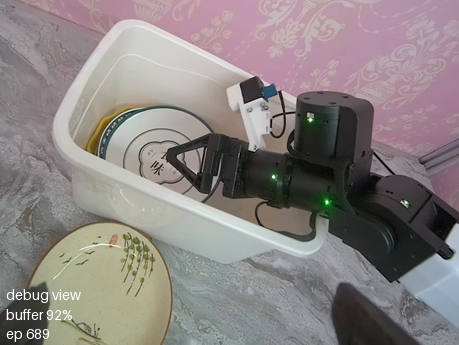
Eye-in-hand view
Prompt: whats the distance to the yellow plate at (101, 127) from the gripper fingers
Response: 39.4 centimetres

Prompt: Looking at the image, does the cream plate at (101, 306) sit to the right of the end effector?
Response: No

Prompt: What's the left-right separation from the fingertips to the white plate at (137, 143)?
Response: 7.9 centimetres to the left

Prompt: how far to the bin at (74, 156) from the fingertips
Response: 22.1 centimetres

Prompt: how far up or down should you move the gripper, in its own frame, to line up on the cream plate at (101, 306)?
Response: 26.9 centimetres down

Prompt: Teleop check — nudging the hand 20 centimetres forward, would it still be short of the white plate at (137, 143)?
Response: Yes

